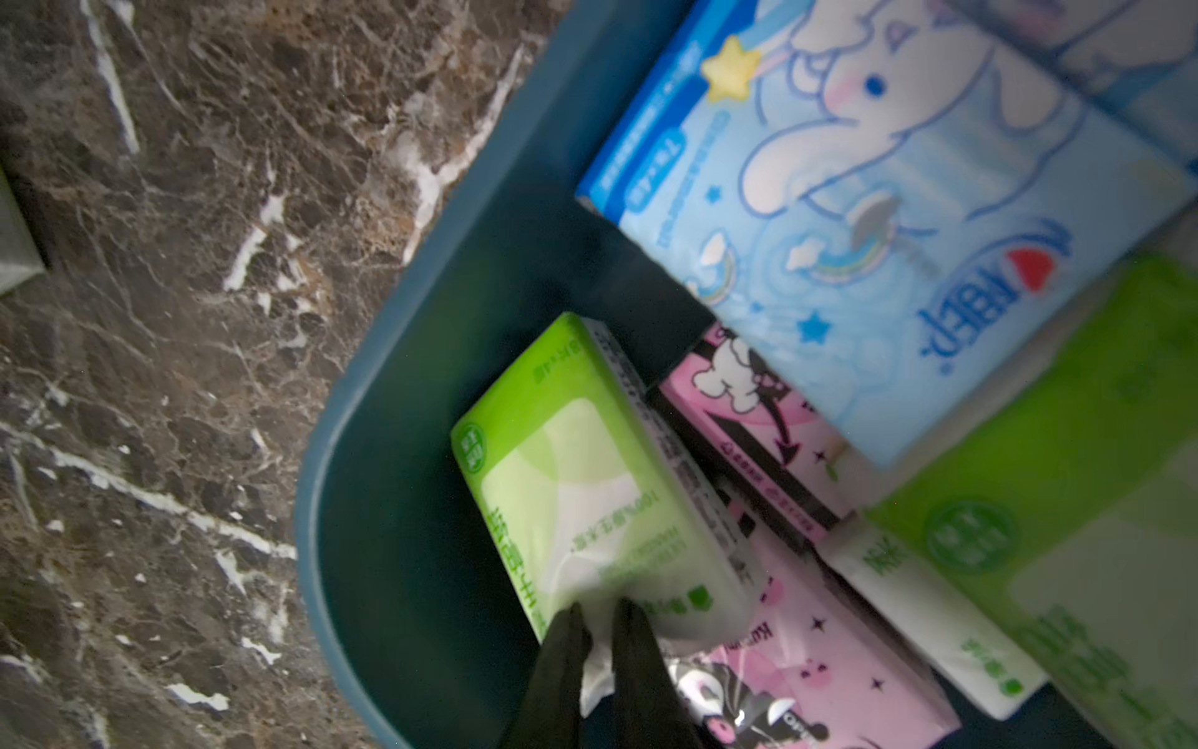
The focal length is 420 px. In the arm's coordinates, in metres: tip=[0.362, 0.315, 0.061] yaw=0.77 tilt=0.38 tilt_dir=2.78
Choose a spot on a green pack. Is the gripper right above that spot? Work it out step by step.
Green pack: pixel (582, 494)
Going straight down, the gripper lands at: (595, 623)
Offset right in the picture ≈ -0.003 m
Offset up in the picture ≈ 0.028 m
Picture right, in the arm's axes = (cos(yaw), sin(yaw)) = (cos(0.77), sin(0.77)) = (0.718, 0.696)
Picture up, in the arm's axes = (-sin(yaw), cos(yaw)) = (-0.696, 0.718)
Move = offset right * picture right + offset up * picture up = -0.003 * (0.718, 0.696) + 0.028 * (-0.696, 0.718) = (-0.022, 0.018) m
New position = tip + move = (0.362, 0.315) + (-0.022, 0.018) = (0.340, 0.333) m
Length of the move = sqrt((-0.022)^2 + 0.018^2) = 0.028 m
Lined up (within 0.02 m)? 0.028 >= 0.02, so no
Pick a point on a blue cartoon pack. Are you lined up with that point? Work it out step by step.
Blue cartoon pack: pixel (874, 214)
Going straight down, the gripper lands at: (595, 623)
Offset right in the picture ≈ 0.044 m
Offset up in the picture ≈ 0.078 m
Picture right, in the arm's axes = (cos(yaw), sin(yaw)) = (cos(0.77), sin(0.77)) = (0.718, 0.696)
Picture up, in the arm's axes = (-sin(yaw), cos(yaw)) = (-0.696, 0.718)
Move = offset right * picture right + offset up * picture up = 0.044 * (0.718, 0.696) + 0.078 * (-0.696, 0.718) = (-0.023, 0.087) m
New position = tip + move = (0.362, 0.315) + (-0.023, 0.087) = (0.339, 0.402) m
Length of the move = sqrt((-0.023)^2 + 0.087^2) = 0.090 m
Lined up (within 0.02 m)? 0.090 >= 0.02, so no
